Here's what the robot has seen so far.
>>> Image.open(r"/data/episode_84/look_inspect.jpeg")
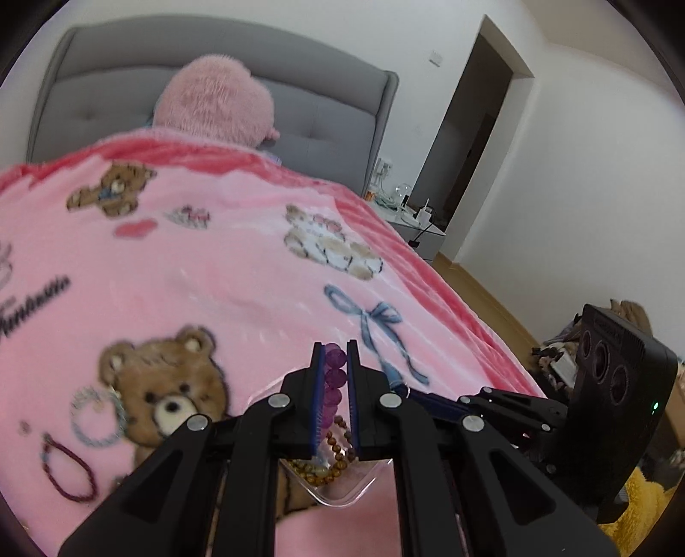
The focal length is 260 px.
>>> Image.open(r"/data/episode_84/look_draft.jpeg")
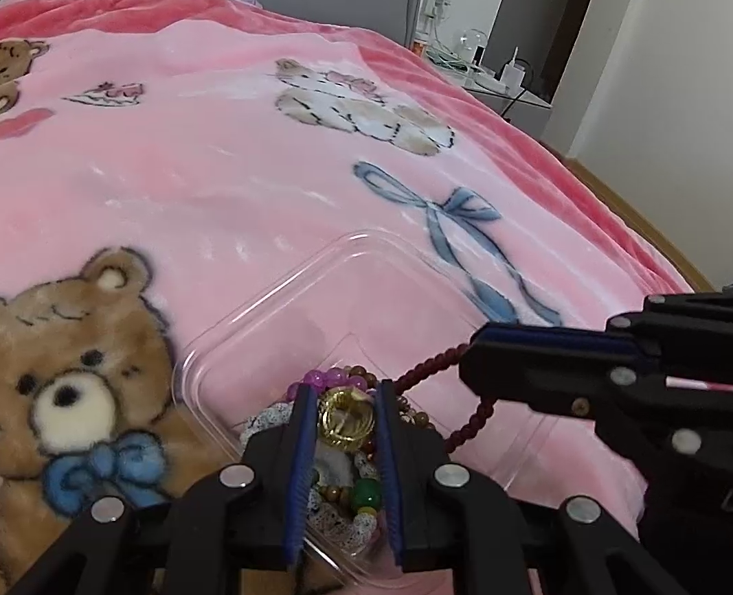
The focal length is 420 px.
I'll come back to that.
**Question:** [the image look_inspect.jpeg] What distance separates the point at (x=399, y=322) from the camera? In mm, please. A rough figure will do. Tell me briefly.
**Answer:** About 407mm from the camera.

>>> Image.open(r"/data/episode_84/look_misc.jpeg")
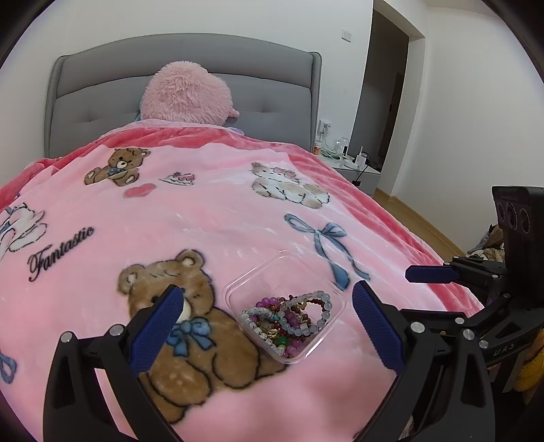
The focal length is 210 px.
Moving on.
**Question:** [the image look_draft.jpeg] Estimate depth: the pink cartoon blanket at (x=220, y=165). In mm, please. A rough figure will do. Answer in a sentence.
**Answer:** I'd estimate 298mm.

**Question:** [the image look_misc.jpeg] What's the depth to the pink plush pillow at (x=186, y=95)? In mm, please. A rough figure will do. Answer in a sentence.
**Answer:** I'd estimate 664mm.

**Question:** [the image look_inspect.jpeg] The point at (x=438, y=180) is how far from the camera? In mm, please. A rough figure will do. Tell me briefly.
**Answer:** Looks like 3506mm.

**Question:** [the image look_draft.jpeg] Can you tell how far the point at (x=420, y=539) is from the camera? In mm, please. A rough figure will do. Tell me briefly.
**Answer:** Roughly 67mm from the viewpoint.

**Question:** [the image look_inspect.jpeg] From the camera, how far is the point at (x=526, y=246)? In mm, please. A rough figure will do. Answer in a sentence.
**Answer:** The point at (x=526, y=246) sits about 1689mm away.

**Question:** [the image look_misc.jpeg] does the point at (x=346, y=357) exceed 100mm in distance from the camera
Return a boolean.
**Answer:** True

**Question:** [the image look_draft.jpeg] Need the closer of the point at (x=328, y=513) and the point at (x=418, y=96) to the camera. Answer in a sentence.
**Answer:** It's the point at (x=328, y=513).

